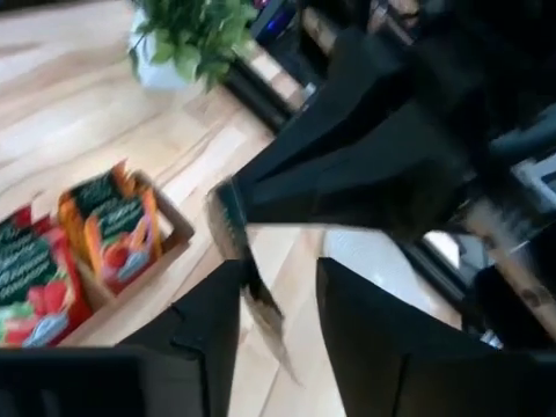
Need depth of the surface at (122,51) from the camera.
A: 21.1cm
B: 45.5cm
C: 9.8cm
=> B
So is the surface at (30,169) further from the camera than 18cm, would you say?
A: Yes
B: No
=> A
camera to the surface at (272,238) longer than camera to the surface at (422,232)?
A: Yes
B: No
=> A
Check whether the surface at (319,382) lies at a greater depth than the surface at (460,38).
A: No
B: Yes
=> B
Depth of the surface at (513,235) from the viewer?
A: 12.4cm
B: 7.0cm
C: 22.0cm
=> A
